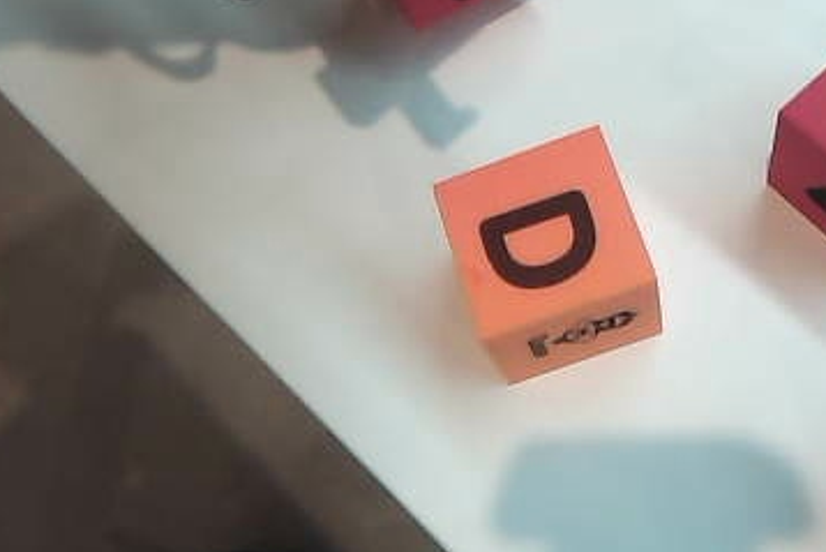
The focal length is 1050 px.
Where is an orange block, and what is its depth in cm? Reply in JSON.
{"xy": [554, 264], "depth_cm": 28.5}
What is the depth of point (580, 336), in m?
0.303
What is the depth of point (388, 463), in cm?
32.6
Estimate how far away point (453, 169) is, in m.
0.355
